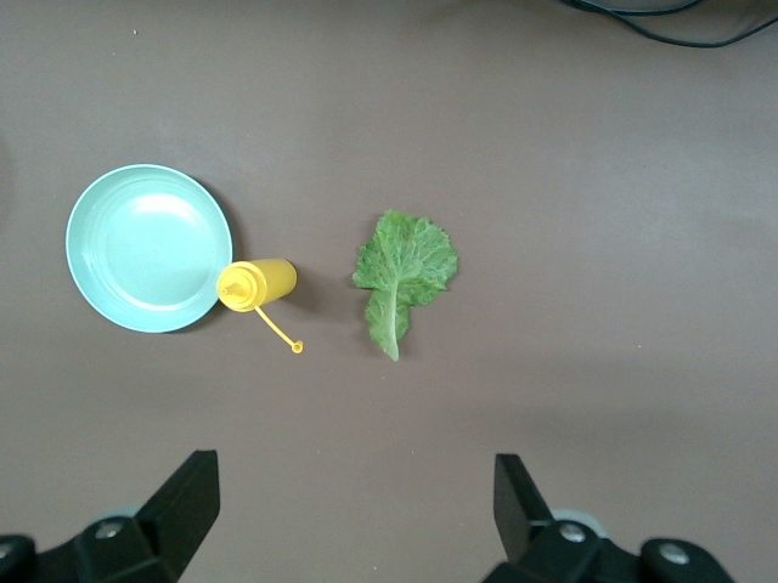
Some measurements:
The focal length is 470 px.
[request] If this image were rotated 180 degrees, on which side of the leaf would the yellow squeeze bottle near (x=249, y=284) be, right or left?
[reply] Right
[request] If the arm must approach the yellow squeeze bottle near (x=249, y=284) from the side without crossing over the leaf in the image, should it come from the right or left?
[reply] Left
